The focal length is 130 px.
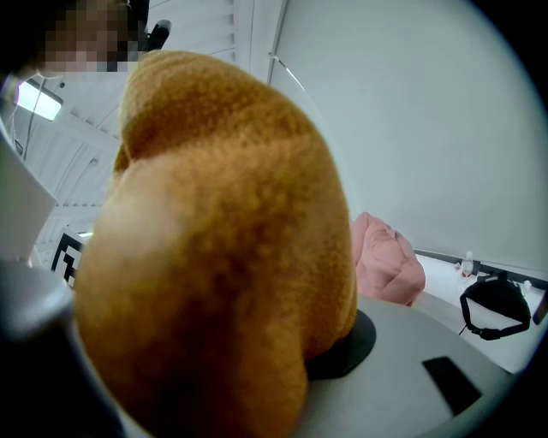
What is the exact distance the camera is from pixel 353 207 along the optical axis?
1.046 metres

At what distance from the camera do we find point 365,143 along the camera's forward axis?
654 mm

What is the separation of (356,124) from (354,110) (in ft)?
0.294

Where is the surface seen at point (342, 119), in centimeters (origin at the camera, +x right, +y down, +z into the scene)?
(48.5, -69.5, 70.3)

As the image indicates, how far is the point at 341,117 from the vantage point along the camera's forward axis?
0.708 meters

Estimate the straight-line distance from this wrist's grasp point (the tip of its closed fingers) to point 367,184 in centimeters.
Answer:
101.6

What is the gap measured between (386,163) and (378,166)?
6.6cm

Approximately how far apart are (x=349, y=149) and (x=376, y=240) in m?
0.709

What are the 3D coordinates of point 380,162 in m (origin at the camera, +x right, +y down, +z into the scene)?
(0.659, -0.345, 0.622)

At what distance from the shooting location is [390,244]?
0.357m

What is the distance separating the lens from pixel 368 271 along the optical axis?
464mm

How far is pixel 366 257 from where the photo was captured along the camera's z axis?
51.0 cm

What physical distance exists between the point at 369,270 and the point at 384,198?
0.549m

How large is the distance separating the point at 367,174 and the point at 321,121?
57.6 cm

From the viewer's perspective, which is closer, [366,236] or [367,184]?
[366,236]

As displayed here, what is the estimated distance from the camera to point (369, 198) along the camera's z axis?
0.829 metres

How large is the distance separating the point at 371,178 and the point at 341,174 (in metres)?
0.298

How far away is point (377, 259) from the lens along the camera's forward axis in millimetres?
387

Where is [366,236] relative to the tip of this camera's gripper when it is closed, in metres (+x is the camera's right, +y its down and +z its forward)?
(0.468, 0.033, 0.453)

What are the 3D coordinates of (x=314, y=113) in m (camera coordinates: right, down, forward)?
(0.356, -0.909, 0.900)

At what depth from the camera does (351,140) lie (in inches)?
29.23
